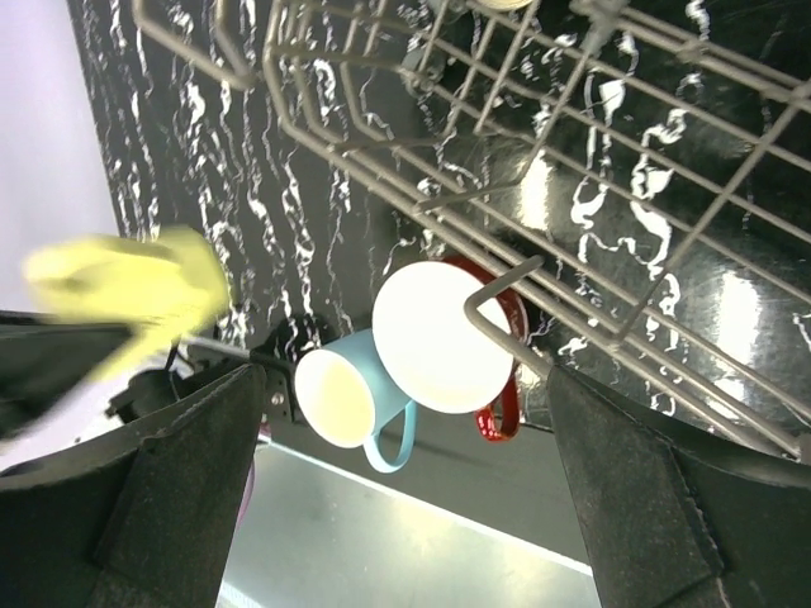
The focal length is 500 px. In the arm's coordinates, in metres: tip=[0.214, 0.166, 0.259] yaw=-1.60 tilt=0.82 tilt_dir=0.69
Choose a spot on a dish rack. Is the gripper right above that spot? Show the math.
Dish rack: at (364, 164)
Where the gripper would land: (613, 251)
Offset right in the picture: about -0.098 m
Offset up in the picture: about 0.060 m
Picture right, in the arm's axes = (cos(yaw), sin(yaw)) = (cos(-1.60), sin(-1.60)) = (-0.029, -1.000)
Picture up, in the arm's axes = (-sin(yaw), cos(yaw)) = (1.000, -0.029)
Move = offset right * picture right + offset up * picture up = -0.098 * (-0.029, -1.000) + 0.060 * (1.000, -0.029) = (0.063, 0.096) m
New position = tip + move = (0.214, 0.166) + (0.063, 0.096) = (0.277, 0.262) m
Distance to move = sqrt(0.063^2 + 0.096^2) = 0.115 m
Lined up (within 0.02 m)? 0.115 >= 0.02, so no
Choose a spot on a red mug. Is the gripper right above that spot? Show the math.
Red mug: at (485, 431)
Where the gripper would land: (613, 251)
Offset right in the picture: about -0.059 m
Offset up in the picture: about -0.127 m
Picture right, in the arm's axes = (cos(yaw), sin(yaw)) = (cos(-1.60), sin(-1.60)) = (-0.029, -1.000)
Picture up, in the arm's axes = (-sin(yaw), cos(yaw)) = (1.000, -0.029)
Move = offset right * picture right + offset up * picture up = -0.059 * (-0.029, -1.000) + (-0.127) * (1.000, -0.029) = (-0.125, 0.063) m
New position = tip + move = (0.214, 0.166) + (-0.125, 0.063) = (0.089, 0.229) m
Distance to move = sqrt((-0.125)^2 + 0.063^2) = 0.140 m
Lined up (within 0.02 m)? 0.140 >= 0.02, so no
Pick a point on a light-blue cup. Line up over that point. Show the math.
Light-blue cup: at (347, 395)
Where the gripper would land: (613, 251)
Offset right in the picture: about -0.187 m
Offset up in the picture: about -0.132 m
Picture right, in the arm's axes = (cos(yaw), sin(yaw)) = (cos(-1.60), sin(-1.60)) = (-0.029, -1.000)
Picture up, in the arm's axes = (-sin(yaw), cos(yaw)) = (1.000, -0.029)
Move = offset right * picture right + offset up * picture up = -0.187 * (-0.029, -1.000) + (-0.132) * (1.000, -0.029) = (-0.127, 0.191) m
New position = tip + move = (0.214, 0.166) + (-0.127, 0.191) = (0.087, 0.357) m
Distance to move = sqrt((-0.127)^2 + 0.191^2) = 0.229 m
Lined up to begin with (within 0.02 m)? 0.229 >= 0.02, so no
